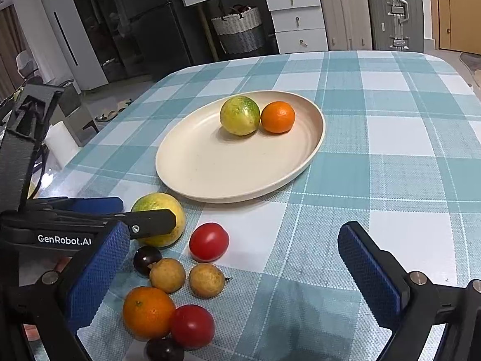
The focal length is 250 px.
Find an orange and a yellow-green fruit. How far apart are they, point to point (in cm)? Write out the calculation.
Orange: at (278, 117), depth ~ 28.1 cm
Yellow-green fruit: at (239, 115), depth ~ 28.5 cm
Gap in the image plane ~ 4.3 cm
Depth gap = 28.5 - 28.1 = 0.4 cm
Straight-line distance = sqrt(gap in the image plane**2 + depth gap**2) = sqrt(4.3**2 + 0.4**2) = 4.3 cm
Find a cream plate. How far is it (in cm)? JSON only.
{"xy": [206, 174], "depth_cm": 27.6}
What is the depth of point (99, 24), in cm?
207.0
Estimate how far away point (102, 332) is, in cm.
15.1
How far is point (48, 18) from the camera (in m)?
2.20
